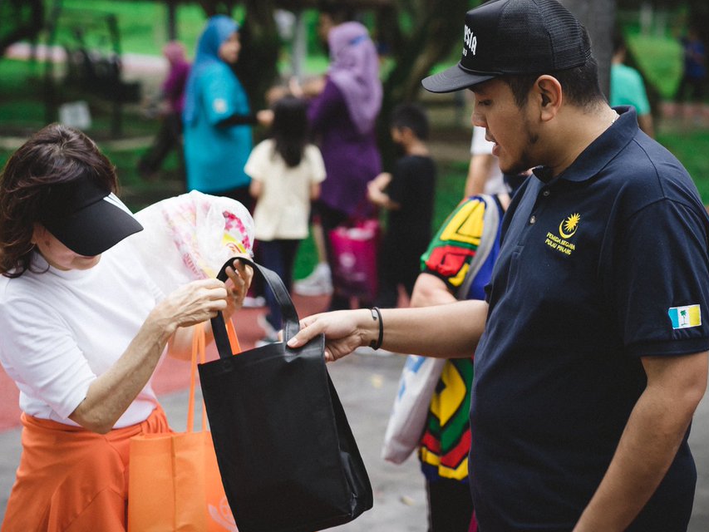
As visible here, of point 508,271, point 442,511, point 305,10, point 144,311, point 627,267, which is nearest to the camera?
point 627,267

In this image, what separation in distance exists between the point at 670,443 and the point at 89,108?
2337 centimetres

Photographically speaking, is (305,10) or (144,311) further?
(305,10)

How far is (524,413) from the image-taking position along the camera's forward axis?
7.08 feet

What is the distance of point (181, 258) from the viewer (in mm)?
2764

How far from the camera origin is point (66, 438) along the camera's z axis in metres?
2.56

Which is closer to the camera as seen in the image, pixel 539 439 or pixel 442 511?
pixel 539 439

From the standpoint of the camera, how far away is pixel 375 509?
16.0ft

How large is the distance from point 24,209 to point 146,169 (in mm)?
9723

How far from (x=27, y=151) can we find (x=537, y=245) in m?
1.28

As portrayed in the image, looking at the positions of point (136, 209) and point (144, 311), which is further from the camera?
point (136, 209)

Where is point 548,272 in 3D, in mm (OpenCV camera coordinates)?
(406, 13, 2088)

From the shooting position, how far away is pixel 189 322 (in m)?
2.40

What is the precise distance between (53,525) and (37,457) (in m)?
0.18

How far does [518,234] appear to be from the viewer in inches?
90.0

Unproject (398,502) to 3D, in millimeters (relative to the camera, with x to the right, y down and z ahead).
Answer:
(218, 1172, 4976)

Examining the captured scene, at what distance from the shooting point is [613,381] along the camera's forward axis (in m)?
2.07

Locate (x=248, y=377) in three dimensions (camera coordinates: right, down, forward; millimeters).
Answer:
(-237, 251, 2240)

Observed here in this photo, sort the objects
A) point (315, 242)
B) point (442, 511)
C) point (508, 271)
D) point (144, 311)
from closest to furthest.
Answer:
1. point (508, 271)
2. point (144, 311)
3. point (442, 511)
4. point (315, 242)

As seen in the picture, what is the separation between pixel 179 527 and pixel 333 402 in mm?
548

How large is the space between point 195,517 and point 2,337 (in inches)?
25.9

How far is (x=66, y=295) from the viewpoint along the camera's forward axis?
2555 millimetres

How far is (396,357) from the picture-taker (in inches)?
287
